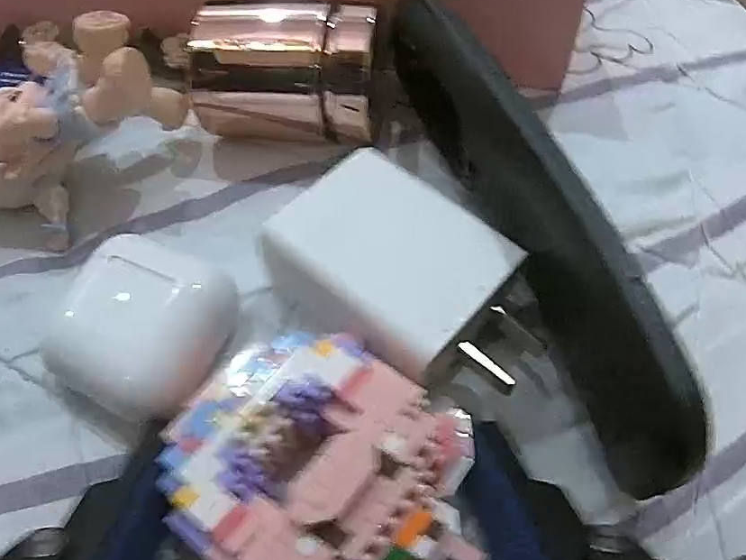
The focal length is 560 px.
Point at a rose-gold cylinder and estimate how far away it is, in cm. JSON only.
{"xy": [286, 74], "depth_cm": 14.1}
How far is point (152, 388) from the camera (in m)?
0.111
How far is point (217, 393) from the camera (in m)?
0.106
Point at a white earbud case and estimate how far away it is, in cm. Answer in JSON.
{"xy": [142, 322], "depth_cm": 11.6}
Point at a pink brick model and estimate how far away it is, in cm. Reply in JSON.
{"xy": [332, 489], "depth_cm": 9.0}
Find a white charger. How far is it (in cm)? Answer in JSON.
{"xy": [395, 263], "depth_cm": 11.7}
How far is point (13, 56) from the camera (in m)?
0.184
